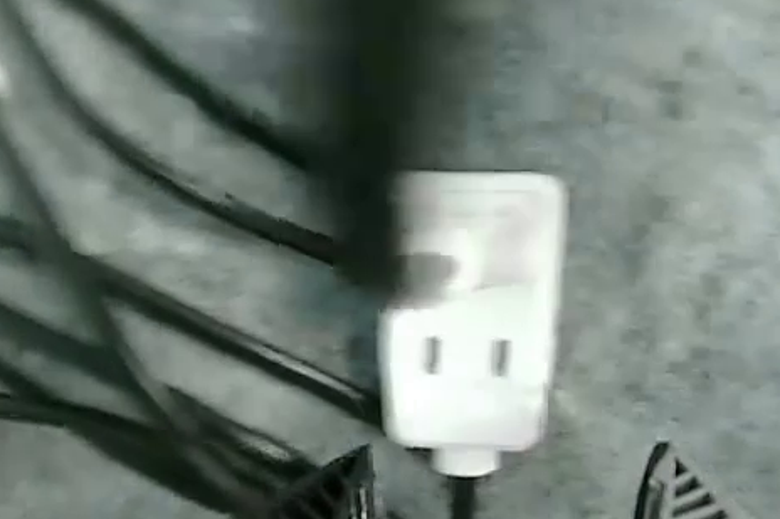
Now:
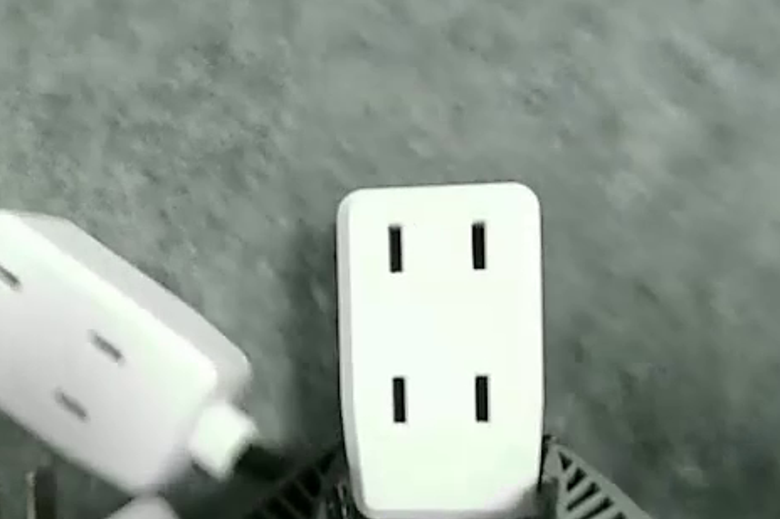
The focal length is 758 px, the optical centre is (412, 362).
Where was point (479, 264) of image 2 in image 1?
moved
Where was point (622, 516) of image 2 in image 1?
on the gripper
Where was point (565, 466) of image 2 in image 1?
on the gripper
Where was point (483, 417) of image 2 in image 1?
moved
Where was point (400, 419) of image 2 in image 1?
moved
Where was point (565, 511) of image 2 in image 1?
on the gripper
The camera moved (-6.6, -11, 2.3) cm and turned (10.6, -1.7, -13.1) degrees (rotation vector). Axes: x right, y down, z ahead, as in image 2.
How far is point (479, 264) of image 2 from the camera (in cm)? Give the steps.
Same point in image 1: it moved, so can't triangulate
Estimated depth ≈ 10.8 cm
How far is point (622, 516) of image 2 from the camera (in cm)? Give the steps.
Same point in image 1: it moves with the camera, so can't triangulate
Estimated depth ≈ 10.3 cm
